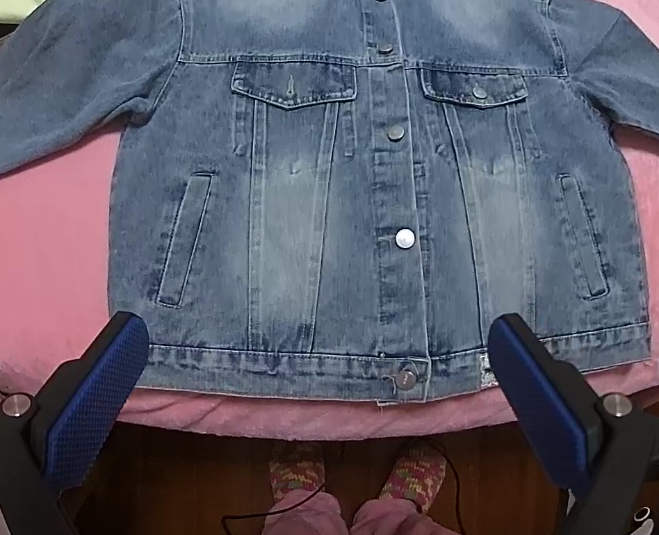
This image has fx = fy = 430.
> Please tell me the depth of the spot at (567, 64) as seen from the camera. (in cm) Number only.
48.7
> Give the depth of the spot at (352, 226) relative to the camera. (in cm) Number only.
43.8
> Please tell me the depth of the spot at (585, 104) as seen from the camera. (in cm) Number only.
47.8
> what depth is the spot at (637, 238) at
(in cm) Number only.
44.0
> So how far away from us is the spot at (399, 287) in this picture, in cm? Number only.
41.8
> I want to know how far the spot at (68, 30) is from the spot at (637, 238). (in cm) Number only.
79.4
> Estimate depth: the spot at (68, 30). (in cm) Number only.
42.8
